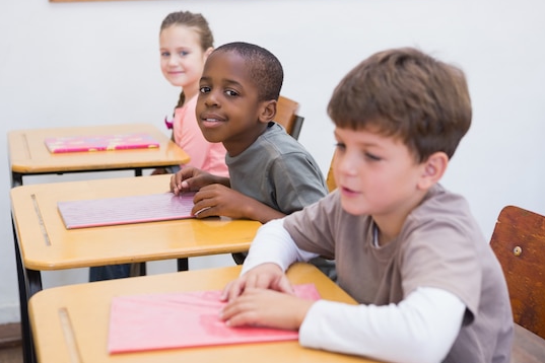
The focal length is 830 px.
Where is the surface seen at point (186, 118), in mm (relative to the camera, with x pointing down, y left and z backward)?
(-202, 275, -2628)

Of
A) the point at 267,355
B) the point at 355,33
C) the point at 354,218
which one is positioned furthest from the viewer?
the point at 355,33

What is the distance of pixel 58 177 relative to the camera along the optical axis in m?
3.32

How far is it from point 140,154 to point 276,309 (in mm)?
1424

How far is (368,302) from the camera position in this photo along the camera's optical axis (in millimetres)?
1276

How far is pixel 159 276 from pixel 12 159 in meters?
1.20

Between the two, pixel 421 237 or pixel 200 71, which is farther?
pixel 200 71

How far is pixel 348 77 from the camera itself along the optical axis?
3.84ft

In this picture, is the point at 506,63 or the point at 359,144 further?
the point at 506,63

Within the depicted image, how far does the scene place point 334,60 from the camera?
135 inches

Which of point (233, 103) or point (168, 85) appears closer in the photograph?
point (233, 103)

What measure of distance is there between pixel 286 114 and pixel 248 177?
1.73ft

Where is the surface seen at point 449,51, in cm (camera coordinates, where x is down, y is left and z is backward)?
(-57, -77, -358)

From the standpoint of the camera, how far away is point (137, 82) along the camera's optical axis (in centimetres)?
318

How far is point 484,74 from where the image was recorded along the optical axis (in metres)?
3.67

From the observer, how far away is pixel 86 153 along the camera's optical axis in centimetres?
248

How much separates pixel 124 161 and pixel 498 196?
82.0 inches

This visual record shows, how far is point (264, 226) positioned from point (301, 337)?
17.0 inches

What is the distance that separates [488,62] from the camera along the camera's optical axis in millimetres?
3671

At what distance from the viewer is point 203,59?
289cm

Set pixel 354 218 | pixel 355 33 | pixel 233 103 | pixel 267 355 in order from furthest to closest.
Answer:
pixel 355 33, pixel 233 103, pixel 354 218, pixel 267 355

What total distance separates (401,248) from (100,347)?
0.43m

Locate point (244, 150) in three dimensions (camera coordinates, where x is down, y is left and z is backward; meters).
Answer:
(-0.07, 0.07, -1.95)
